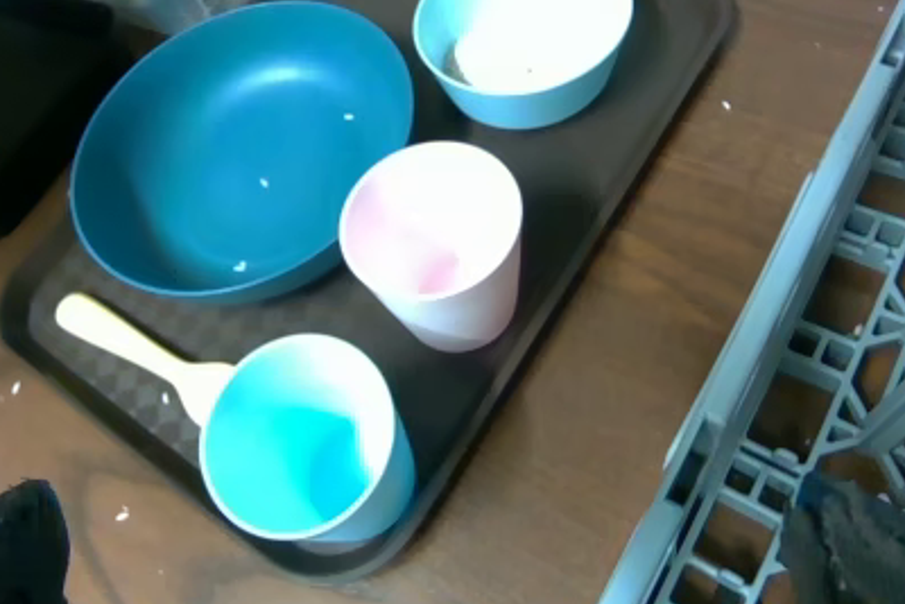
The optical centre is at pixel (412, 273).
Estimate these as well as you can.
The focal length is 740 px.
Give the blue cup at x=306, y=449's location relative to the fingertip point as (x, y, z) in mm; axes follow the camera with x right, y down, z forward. -48, 45, 238
